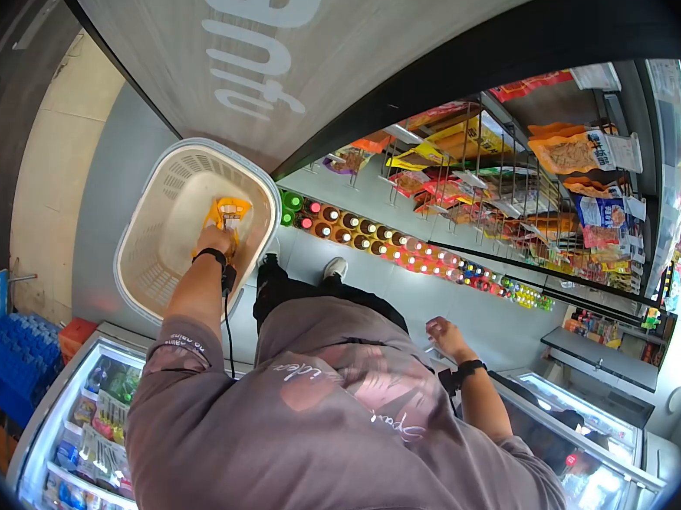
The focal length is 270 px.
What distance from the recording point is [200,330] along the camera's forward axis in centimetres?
28.6

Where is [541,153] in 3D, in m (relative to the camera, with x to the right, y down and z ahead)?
(0.500, -0.247, 0.483)

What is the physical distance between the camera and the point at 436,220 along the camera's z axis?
1.48 m

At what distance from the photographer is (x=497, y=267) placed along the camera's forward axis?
6.242 ft

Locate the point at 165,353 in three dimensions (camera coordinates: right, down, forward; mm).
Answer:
(-186, 107, 226)

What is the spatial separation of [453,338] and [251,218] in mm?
634

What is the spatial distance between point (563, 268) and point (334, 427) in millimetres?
2024

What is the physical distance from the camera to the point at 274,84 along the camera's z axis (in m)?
0.21

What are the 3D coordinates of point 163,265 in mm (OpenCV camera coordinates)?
(-555, 37, 701)

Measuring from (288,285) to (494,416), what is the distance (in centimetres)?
70.7

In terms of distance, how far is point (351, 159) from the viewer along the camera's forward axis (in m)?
1.08

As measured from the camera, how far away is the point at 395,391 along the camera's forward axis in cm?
29.1

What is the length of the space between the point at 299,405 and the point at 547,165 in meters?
0.75

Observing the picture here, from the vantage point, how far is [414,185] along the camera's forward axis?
128.1 centimetres

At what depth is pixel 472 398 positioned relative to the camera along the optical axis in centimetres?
42.8

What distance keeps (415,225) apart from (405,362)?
3.874ft

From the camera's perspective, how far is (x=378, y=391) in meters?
0.28
